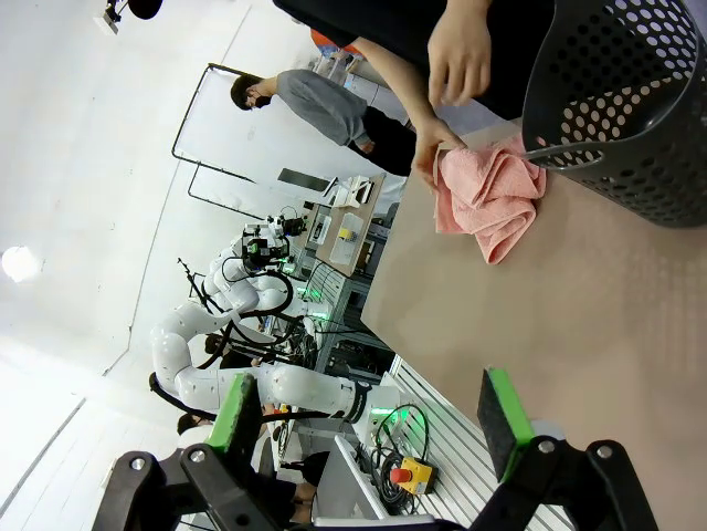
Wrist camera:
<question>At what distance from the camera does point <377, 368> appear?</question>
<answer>2787 mm.</answer>
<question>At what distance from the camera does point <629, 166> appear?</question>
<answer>269 mm.</answer>
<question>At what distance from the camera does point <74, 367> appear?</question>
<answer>3610 mm.</answer>
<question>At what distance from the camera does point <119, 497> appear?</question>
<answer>89 mm.</answer>
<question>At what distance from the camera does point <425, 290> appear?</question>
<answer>950 mm.</answer>
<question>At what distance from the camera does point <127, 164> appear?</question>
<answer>3507 mm.</answer>
